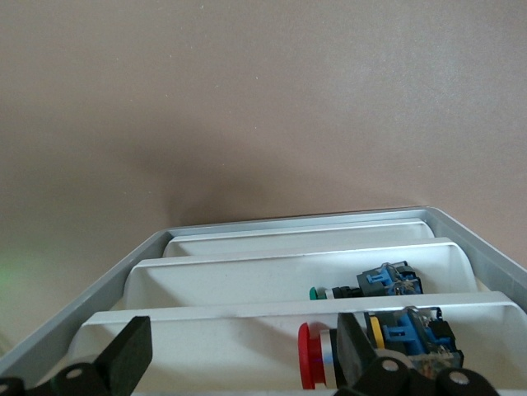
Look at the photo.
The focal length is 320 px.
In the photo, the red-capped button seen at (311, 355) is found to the right of the gripper.
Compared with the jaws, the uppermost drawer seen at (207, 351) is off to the left.
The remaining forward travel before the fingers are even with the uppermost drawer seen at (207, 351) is 1 inch.
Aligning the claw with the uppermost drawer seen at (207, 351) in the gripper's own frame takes 2.5 cm to the left and 2.9 cm down.
